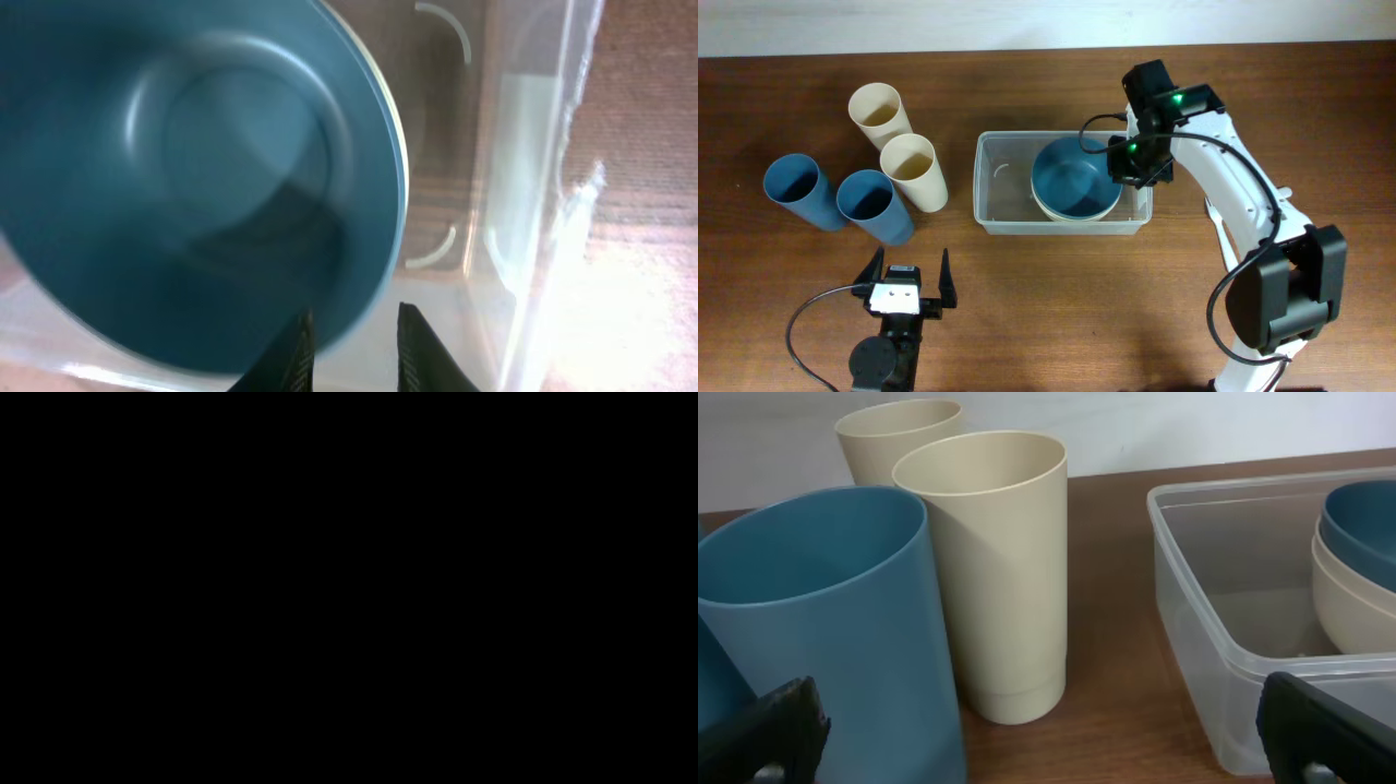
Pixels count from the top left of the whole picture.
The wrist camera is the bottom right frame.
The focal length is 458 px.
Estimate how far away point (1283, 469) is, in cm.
61.8
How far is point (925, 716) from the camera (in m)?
0.207
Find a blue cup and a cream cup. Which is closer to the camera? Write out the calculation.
Blue cup: at (820, 634), depth ≈ 16.4 cm
Cream cup: at (996, 566), depth ≈ 22.8 cm
Compare the depths: 16.4 < 22.8
Closer: blue cup
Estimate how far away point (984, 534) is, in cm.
21.7
